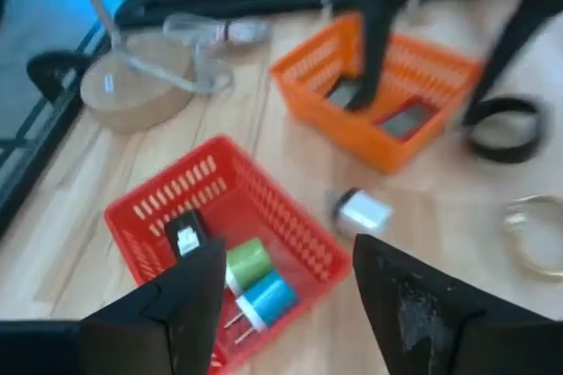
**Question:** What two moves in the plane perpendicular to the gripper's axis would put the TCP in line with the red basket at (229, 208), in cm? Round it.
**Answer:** 4 cm to the left, 6 cm down

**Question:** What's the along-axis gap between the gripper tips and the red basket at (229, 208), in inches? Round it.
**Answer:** 7 in

